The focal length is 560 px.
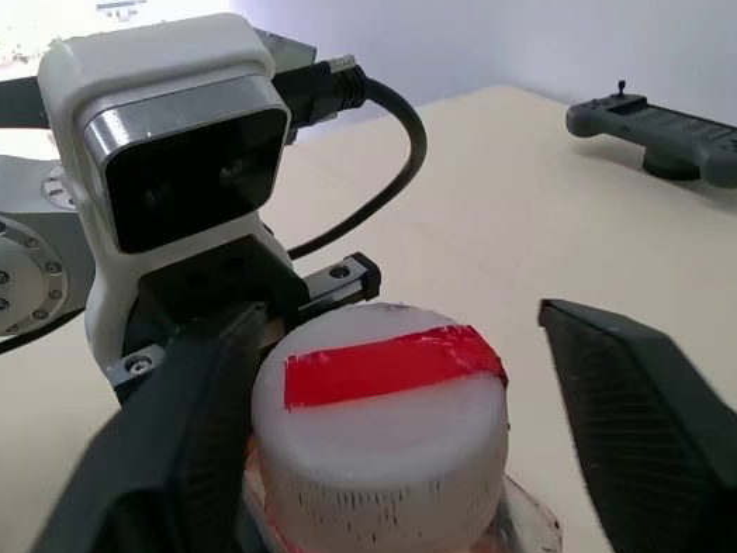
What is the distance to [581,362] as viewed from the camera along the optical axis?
86 millimetres

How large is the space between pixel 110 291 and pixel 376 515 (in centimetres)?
11.2

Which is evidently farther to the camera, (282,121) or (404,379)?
(282,121)

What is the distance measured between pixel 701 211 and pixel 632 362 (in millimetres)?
539

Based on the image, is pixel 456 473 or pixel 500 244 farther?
pixel 500 244

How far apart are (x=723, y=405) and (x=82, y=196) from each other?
13.4 cm

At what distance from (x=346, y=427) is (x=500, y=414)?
0.02m

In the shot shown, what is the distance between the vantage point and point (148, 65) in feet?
0.37

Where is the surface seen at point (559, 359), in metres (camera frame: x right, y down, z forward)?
(0.032, 0.014, 0.094)

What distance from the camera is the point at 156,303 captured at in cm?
14.7

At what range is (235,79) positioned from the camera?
0.391ft

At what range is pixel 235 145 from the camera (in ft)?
0.40

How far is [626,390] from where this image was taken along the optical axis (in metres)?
0.07

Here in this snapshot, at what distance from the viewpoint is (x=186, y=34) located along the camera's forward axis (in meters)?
0.12

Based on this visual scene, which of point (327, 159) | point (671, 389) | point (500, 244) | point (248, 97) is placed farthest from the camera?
point (327, 159)

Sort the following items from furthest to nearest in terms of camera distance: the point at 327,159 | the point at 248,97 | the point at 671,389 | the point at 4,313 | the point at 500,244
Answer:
1. the point at 327,159
2. the point at 500,244
3. the point at 4,313
4. the point at 248,97
5. the point at 671,389

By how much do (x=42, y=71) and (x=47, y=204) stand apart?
3.91 inches

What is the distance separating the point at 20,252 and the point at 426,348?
7.03 inches

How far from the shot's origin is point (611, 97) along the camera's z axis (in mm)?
648

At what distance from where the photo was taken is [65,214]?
198 mm

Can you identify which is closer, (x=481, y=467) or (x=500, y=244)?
(x=481, y=467)

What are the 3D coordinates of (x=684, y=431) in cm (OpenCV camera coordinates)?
(3.6, 1.8, 6.4)

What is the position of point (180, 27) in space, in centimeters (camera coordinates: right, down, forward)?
(-4.1, -5.5, 11.9)
